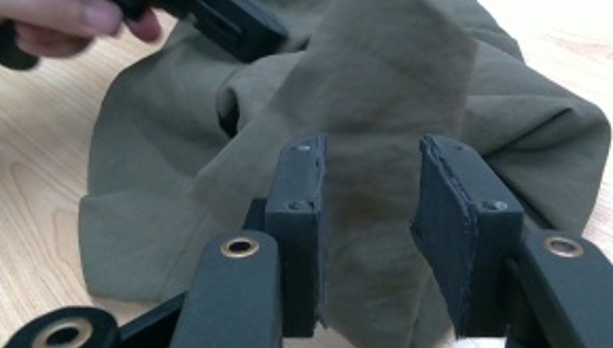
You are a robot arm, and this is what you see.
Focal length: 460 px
Input: In terms of depth, which comes first from the camera: the spot at x=493, y=58 or the spot at x=599, y=60?
Output: The spot at x=493, y=58.
Input: How far would I have to move to get from the spot at x=493, y=58 to the spot at x=28, y=151 in a straight line?
Output: About 11.1 inches.
Input: Verify: the spot at x=603, y=15 has smaller depth from the camera than the spot at x=291, y=47.
Output: No.
Input: Find the depth of the spot at x=130, y=113.
Output: About 10.0 inches.
Input: Does the camera see the spot at x=28, y=151 at a greater distance than the spot at x=215, y=71?
Output: Yes.
Input: What is the true 3D distance from the spot at x=603, y=15 to the spot at x=130, y=113?
Output: About 12.2 inches.
